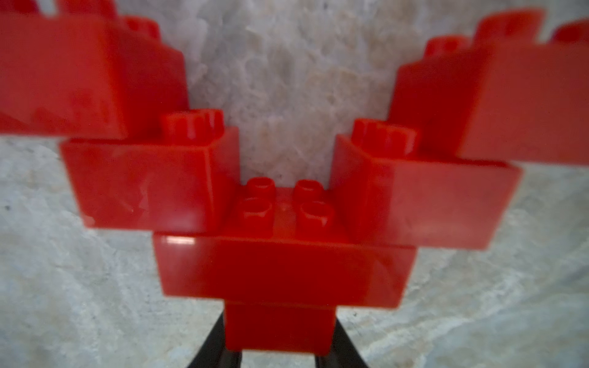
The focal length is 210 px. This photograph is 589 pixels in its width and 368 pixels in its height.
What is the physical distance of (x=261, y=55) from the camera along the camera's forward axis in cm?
6.4

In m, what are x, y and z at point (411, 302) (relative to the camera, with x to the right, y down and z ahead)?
(0.062, 0.053, 0.098)

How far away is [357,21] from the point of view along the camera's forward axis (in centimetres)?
6.1

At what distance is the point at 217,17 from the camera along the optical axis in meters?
0.061

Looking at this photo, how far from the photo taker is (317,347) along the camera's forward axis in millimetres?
63

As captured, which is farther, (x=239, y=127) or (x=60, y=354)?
(x=60, y=354)

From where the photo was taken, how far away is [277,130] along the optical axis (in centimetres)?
7.2

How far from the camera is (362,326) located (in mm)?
104

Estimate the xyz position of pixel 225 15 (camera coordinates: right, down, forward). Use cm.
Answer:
(-1.7, -4.7, 6.1)

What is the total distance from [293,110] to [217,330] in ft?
0.247

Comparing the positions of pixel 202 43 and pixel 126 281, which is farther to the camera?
pixel 126 281

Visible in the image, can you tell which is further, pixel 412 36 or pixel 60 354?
pixel 60 354

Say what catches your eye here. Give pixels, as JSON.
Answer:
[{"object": "red lego", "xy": [280, 271]}]

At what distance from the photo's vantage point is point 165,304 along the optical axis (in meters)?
0.101

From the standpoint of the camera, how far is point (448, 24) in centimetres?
6.1

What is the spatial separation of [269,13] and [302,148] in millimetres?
39

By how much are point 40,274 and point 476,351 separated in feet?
0.726

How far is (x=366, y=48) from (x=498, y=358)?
16.3 cm
